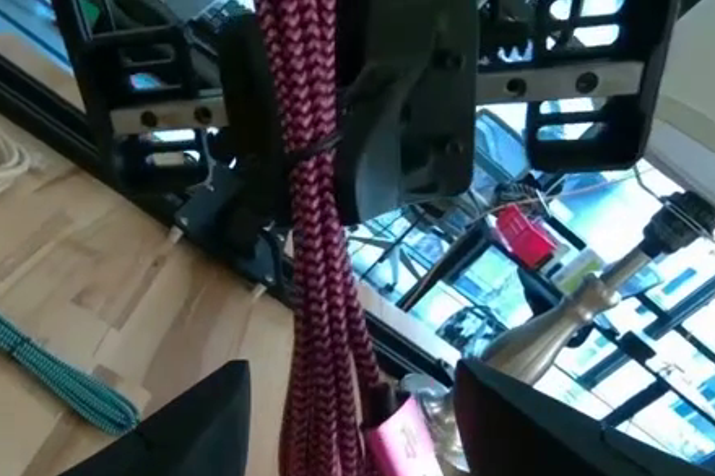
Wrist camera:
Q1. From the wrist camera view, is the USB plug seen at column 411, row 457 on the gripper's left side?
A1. nope

